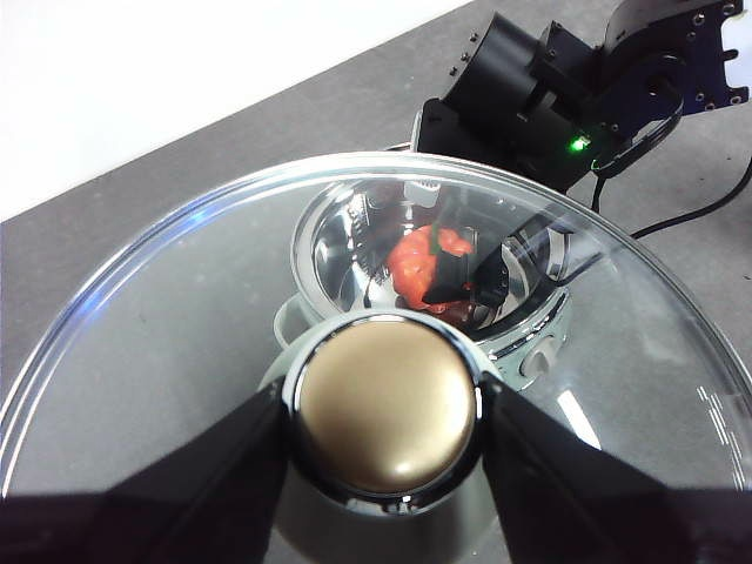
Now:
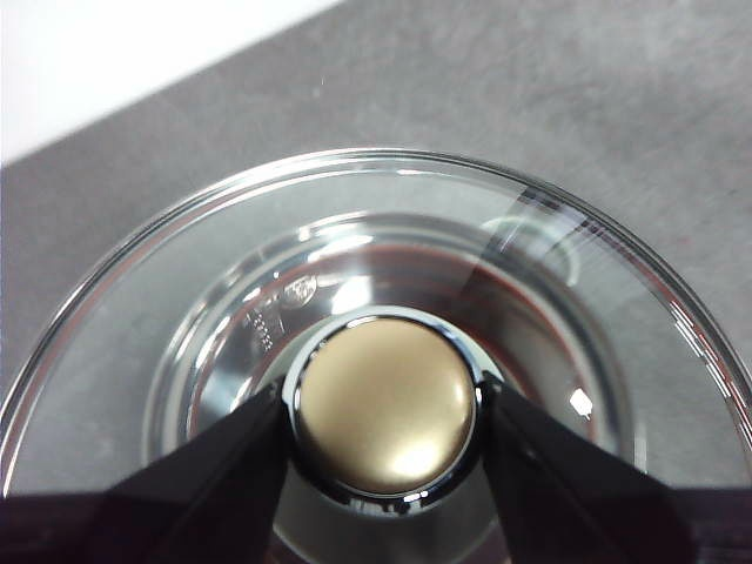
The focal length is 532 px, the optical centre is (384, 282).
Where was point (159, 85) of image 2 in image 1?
[294, 81]
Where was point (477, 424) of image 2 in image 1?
on the gripper
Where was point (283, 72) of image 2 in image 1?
[384, 72]
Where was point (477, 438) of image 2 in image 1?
on the gripper
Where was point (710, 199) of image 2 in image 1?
[708, 160]
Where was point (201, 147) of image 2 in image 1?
[322, 122]
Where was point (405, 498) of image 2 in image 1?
moved
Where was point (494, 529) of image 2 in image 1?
moved
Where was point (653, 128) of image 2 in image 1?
hidden
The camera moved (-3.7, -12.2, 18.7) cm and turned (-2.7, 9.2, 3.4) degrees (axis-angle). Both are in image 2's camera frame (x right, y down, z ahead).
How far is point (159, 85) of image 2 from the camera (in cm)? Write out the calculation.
Match in image 1: (294, 81)
Lens distortion: small
With the camera's turn undone = (294, 81) rotated by (2.7, -9.2, -3.4) degrees = (187, 51)
Disparity in y = 51 - 85 = -34 px
Pixels from centre = 51 - 282 = -231 px
Depth = (focal length * move down - pixels from centre * move ahead) / disparity = (532 * (-12.2) - (-231) * 18.7) / (-34) = (-6490.4 - (-4319.7)) / (-34) = -2170.7 / (-34) = 63.8 cm
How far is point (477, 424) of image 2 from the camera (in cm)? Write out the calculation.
Match in image 1: it moves with the camera, so can't triangulate
Depth by eye ≈ 11.5 cm
